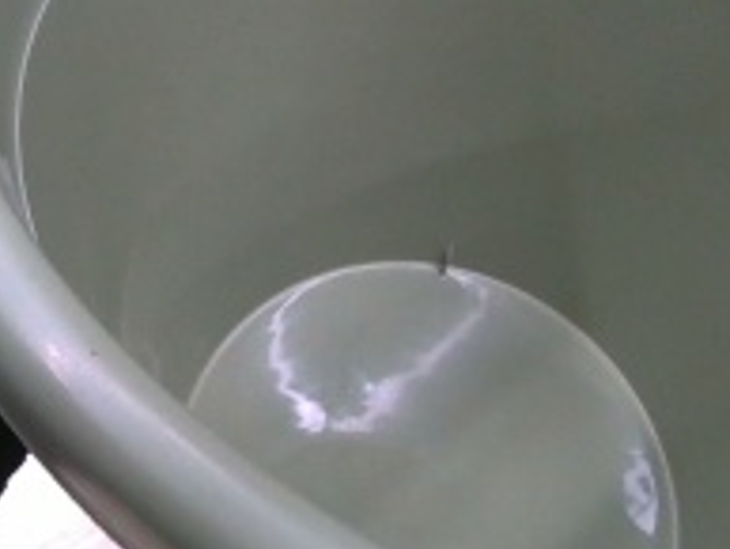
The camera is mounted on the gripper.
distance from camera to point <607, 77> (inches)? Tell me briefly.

The range from the camera to point <607, 77> is 7.3 inches.

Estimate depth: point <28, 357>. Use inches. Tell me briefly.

The camera sees point <28, 357> at a depth of 2.5 inches.

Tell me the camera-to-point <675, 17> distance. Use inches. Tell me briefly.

Point <675, 17> is at a depth of 7.0 inches.

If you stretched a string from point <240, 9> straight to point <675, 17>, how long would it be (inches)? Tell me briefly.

The distance separating point <240, 9> and point <675, 17> is roughly 3.7 inches.

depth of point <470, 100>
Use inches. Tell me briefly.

Point <470, 100> has a depth from the camera of 7.5 inches.

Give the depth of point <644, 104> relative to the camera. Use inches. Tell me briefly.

Point <644, 104> appears at a camera distance of 7.4 inches.

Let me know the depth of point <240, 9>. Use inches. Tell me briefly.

Relative to the camera, point <240, 9> sits at a depth of 6.4 inches.

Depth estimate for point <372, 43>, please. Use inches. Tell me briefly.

From the viewpoint of this photo, point <372, 43> is 7.1 inches away.

